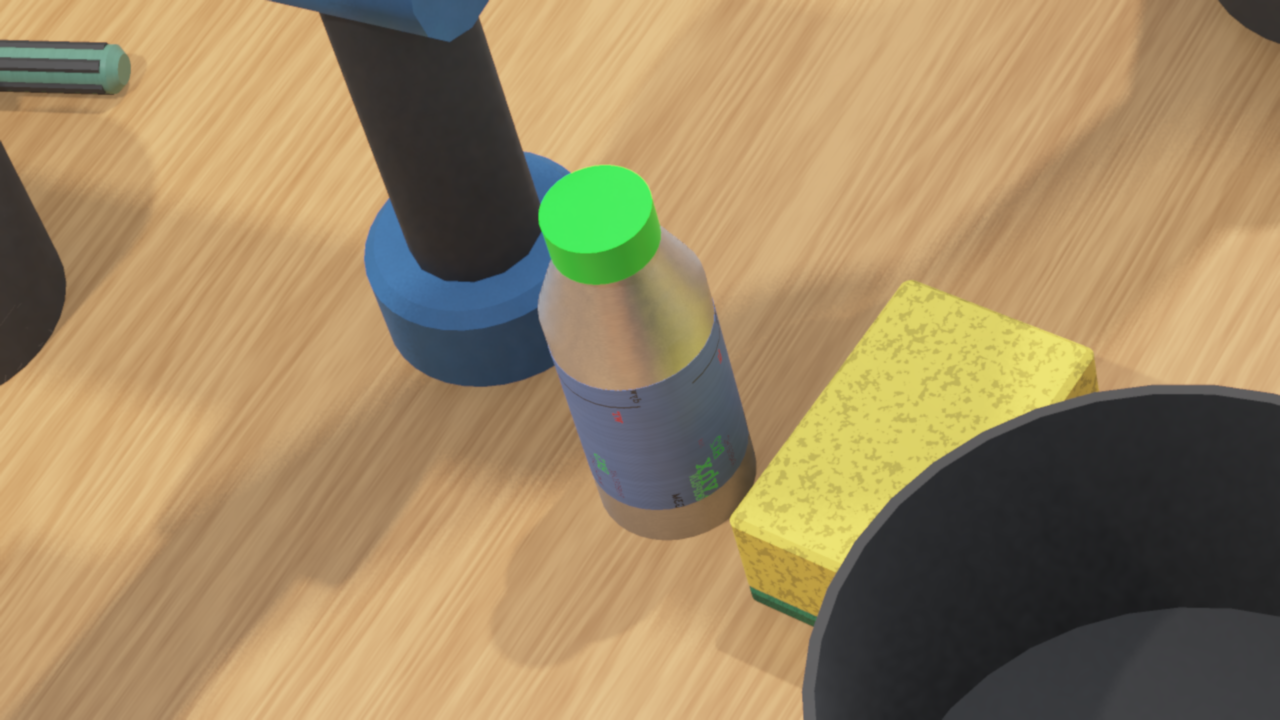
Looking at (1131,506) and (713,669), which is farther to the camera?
(713,669)

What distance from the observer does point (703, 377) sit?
900 millimetres

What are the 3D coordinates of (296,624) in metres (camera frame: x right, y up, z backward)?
(-0.098, -0.075, -0.951)

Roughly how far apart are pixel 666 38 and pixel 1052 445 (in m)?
0.278

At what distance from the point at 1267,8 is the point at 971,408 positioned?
0.597ft

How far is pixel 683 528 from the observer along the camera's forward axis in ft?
3.084

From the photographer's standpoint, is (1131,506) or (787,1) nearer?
(1131,506)

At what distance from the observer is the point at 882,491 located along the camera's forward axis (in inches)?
35.16

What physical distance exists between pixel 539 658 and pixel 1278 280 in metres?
0.238

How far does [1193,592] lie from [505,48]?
31.4 centimetres

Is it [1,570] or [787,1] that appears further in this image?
[787,1]

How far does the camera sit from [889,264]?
99.2cm

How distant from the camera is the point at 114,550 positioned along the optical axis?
98.1 centimetres

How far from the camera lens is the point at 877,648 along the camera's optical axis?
0.838 meters

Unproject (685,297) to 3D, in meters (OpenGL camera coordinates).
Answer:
(0.012, 0.016, -0.883)

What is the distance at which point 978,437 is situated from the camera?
2.715 feet

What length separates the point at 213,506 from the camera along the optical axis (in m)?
0.984

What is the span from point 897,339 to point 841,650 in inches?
5.31

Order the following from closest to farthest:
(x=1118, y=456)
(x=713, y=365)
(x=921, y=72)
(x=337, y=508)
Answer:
(x=1118, y=456), (x=713, y=365), (x=337, y=508), (x=921, y=72)

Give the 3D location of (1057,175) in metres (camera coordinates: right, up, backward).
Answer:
(0.125, 0.055, -1.000)

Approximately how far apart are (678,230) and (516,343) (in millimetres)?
73

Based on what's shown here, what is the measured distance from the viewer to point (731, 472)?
3.065 feet

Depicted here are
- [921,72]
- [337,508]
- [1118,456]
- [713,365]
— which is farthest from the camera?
[921,72]
